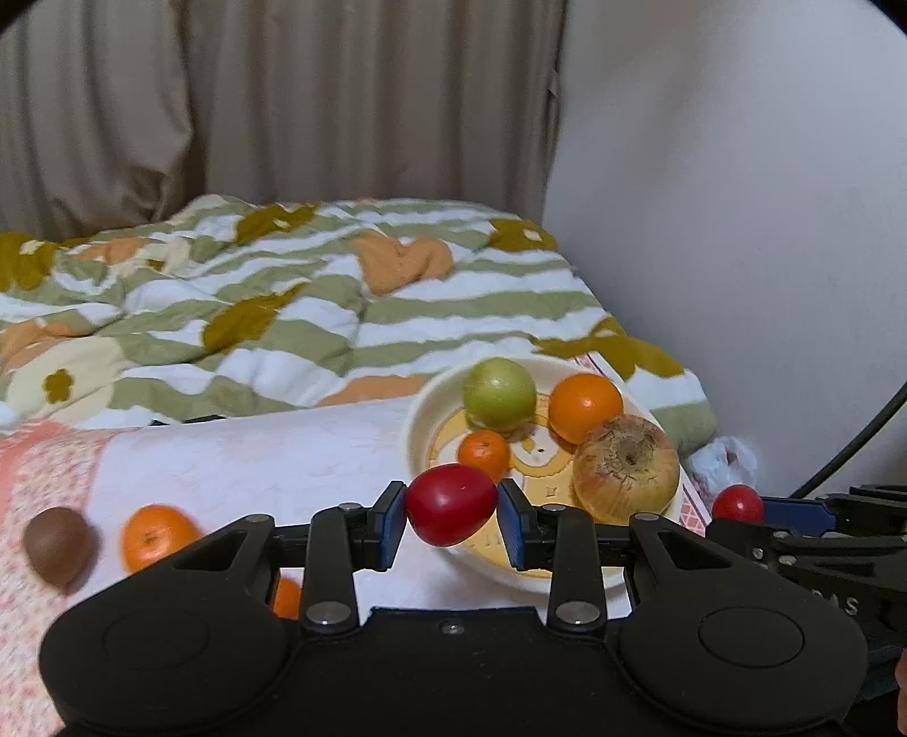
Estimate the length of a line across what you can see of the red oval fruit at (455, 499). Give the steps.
True span ≈ 3.1 cm
Edge pixels: (412, 524), (490, 479)
Span in the image = √((490 − 412)² + (524 − 479)²) = 90 px
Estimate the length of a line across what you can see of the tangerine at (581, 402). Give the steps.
True span ≈ 5.6 cm
Edge pixels: (550, 426), (611, 382)
Span in the image = √((611 − 550)² + (426 − 382)²) = 75 px
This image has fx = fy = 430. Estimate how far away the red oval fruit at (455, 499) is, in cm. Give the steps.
Distance = focal length × true span / span in the image = 430 × 3.1 / 90 = 14.8 cm
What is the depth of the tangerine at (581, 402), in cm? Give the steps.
Distance = focal length × true span / span in the image = 430 × 5.6 / 75 = 32.1 cm
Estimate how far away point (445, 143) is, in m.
1.19
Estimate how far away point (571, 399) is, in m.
0.30
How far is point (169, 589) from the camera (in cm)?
5.8
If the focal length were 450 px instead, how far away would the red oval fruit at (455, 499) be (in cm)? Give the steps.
Distance = focal length × true span / span in the image = 450 × 3.1 / 90 = 15.5 cm
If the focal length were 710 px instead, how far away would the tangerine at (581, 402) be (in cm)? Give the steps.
Distance = focal length × true span / span in the image = 710 × 5.6 / 75 = 53.0 cm
